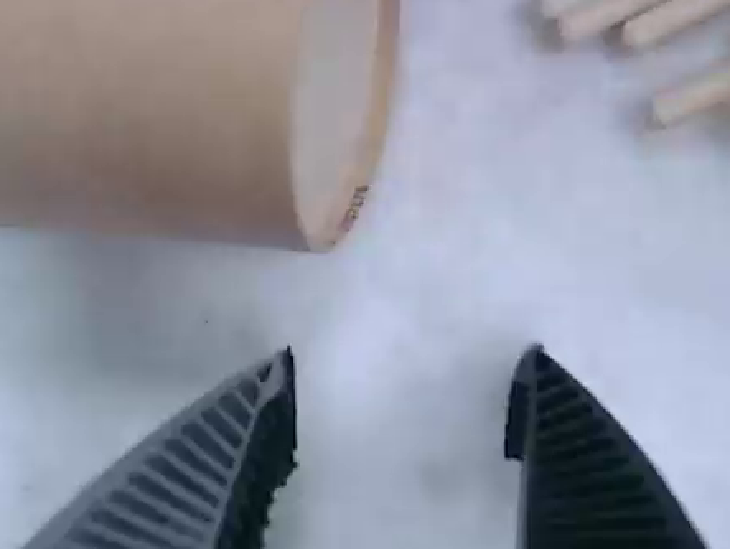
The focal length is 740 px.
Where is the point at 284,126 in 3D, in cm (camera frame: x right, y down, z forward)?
(-1.0, -1.8, 9.1)

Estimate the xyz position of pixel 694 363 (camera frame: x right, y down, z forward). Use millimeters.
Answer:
(57, 15, 132)

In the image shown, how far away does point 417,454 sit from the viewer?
149 mm

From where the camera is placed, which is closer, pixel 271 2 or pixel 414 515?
pixel 271 2

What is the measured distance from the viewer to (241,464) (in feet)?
0.332

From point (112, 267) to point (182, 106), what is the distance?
0.291 feet

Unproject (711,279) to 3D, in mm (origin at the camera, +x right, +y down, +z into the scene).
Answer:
(59, 1, 130)

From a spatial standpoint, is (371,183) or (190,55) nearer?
(190,55)

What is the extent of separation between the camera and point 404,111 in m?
0.145

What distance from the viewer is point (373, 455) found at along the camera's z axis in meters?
0.152

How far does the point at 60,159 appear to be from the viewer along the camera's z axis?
0.100m

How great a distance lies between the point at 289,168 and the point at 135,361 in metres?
0.093

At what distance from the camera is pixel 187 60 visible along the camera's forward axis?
0.298ft

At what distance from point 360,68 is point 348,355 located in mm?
61

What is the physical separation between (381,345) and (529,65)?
0.061m

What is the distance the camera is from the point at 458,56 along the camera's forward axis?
142mm

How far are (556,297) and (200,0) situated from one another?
8.3 centimetres

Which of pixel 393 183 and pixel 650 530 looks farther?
pixel 393 183

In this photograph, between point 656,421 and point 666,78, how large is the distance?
0.060m

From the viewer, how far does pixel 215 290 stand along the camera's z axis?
0.163 m

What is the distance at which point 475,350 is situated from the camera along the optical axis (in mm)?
144
